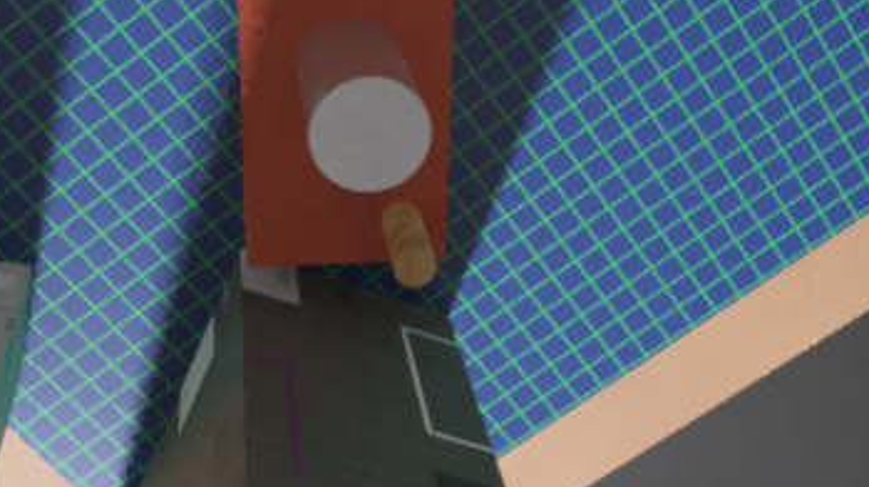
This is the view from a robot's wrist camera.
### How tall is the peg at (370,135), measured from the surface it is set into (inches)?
Around 2.1 inches

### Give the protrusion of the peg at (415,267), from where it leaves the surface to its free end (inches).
Around 1.2 inches

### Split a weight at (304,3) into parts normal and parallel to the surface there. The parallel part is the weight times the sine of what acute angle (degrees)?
Around 0 deg

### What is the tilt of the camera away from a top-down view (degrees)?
Around 28 deg

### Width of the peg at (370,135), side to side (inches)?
Around 1.2 inches

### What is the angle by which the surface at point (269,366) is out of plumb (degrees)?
Around 0 deg

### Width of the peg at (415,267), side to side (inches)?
Around 0.5 inches

